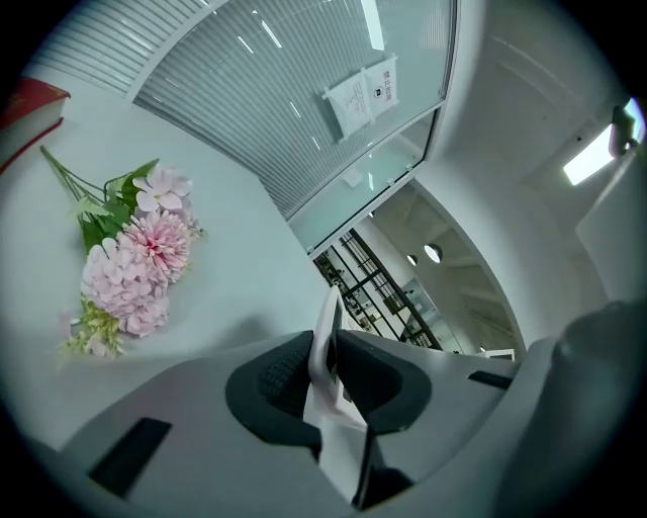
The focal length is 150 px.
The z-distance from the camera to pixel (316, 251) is 221.1cm.
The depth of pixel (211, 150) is 40.9cm.
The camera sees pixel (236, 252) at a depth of 25.0cm.
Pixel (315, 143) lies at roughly 74.8cm from the camera.
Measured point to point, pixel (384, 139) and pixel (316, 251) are 160.2cm apart.
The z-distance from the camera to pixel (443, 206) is 178.9cm.
